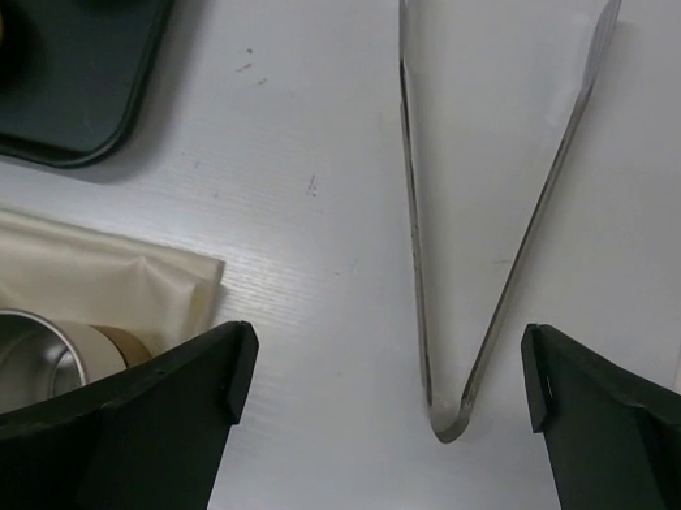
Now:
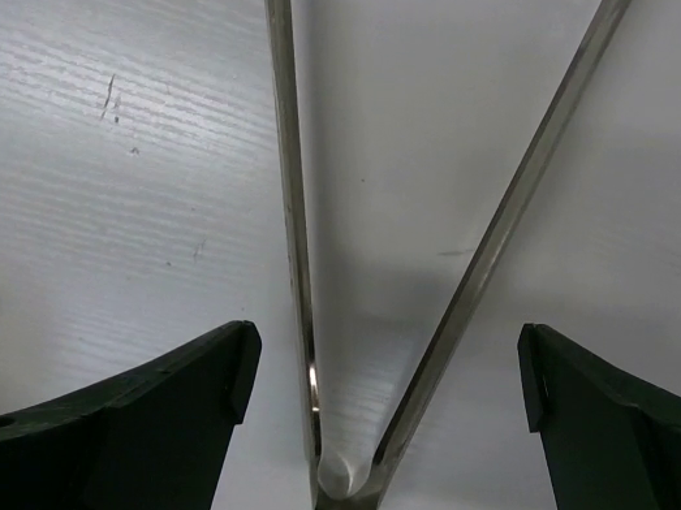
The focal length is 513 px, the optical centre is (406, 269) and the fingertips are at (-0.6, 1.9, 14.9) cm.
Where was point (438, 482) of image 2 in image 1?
[508, 415]
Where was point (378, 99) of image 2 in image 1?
[455, 175]
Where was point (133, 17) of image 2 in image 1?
[327, 146]
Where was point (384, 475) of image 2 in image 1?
[468, 410]
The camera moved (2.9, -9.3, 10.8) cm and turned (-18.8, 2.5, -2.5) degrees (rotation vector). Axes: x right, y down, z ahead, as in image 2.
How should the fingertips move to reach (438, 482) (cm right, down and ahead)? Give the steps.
In image 1: (508, 415)
Lens distortion: small
Corrected for the turn = (508, 415) rotated by (18.8, -2.5, 2.5) degrees = (479, 246)
Parallax in y = 246 - 482 = -236 px
Pixels from centre = 246 - 269 = -23 px
Depth = (focal length × move down - pixels from centre × move ahead) / parallax = (513 × (-9.3) - (-23) × 10.8) / (-236) = (-4770.9 - (-248.4)) / (-236) = -4522.5 / (-236) = 19.2 cm
Right of the camera = (x - centre x) × depth / focal length = (438 - 406) × 19.2 / 513 = 1.2 cm
Down from the camera = (y - centre y) × depth / focal length = (482 - 269) × 19.2 / 513 = 8.0 cm
From the fingertips = (right, down, depth) - fingertips = (1.2, 8.0, 19.2) - (-0.6, 1.9, 14.9) = (1.8, 6.1, 4.3) cm
Is that point where the fingertips would close? no
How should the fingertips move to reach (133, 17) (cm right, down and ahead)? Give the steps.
In image 1: (327, 146)
Lens distortion: small
Corrected for the turn = (327, 146) rotated by (18.8, -2.5, 2.5) degrees = (300, -62)
Parallax in x = 300 - 133 = 167 px
Pixels from centre = 300 - 406 = -106 px
Depth = (focal length × move right - pixels from centre × move ahead) / parallax = (513 × 2.9 - (-106) × 10.8) / 167 = (1487.7 - (-1144.8)) / 167 = 2632.5 / 167 = 15.8 cm
Right of the camera ≈ -8.6 cm
Down from the camera ≈ -7.8 cm
From the fingertips = (right, down, depth) - fingertips = (-8.6, -7.8, 15.8) - (-0.6, 1.9, 14.9) = (-8.0, -9.7, 0.9) cm
Is that point where the fingertips would close? no
